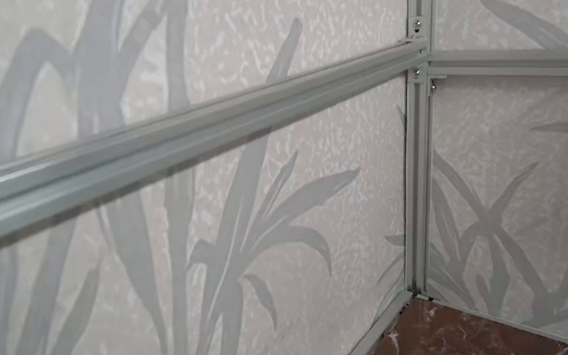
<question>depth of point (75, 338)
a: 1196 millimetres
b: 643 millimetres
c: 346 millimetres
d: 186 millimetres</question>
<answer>c</answer>
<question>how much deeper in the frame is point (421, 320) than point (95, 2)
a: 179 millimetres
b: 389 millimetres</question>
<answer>b</answer>
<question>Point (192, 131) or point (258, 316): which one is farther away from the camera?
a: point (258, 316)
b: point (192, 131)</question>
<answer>a</answer>
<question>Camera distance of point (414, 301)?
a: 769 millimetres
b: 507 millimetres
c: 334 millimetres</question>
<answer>a</answer>
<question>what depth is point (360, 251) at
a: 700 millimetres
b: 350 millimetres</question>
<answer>a</answer>
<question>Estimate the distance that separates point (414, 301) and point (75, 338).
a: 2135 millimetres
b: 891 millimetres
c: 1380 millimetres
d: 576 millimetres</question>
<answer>d</answer>
